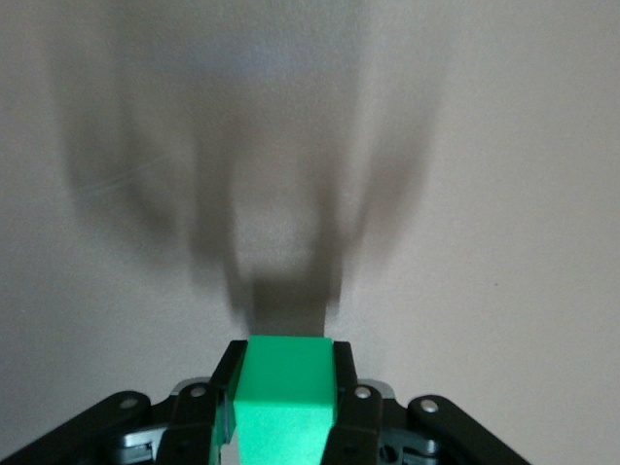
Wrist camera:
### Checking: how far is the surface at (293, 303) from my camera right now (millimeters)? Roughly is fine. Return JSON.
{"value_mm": 172}

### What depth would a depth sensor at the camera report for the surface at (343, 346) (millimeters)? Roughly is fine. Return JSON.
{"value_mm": 152}

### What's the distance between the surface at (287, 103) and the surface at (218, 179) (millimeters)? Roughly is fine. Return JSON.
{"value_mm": 40}

